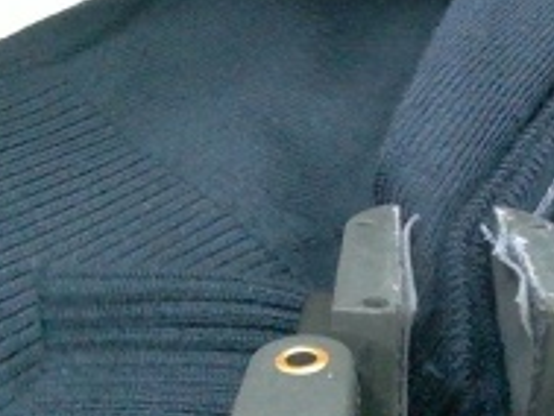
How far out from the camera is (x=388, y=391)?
0.260 ft

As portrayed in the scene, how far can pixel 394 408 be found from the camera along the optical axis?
0.080 meters

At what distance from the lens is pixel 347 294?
0.274 feet

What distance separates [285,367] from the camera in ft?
0.236

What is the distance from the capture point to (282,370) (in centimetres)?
7.0

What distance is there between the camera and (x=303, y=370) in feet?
0.230

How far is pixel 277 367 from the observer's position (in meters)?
0.071

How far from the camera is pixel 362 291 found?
0.084 m

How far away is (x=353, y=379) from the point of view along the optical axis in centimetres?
6.9
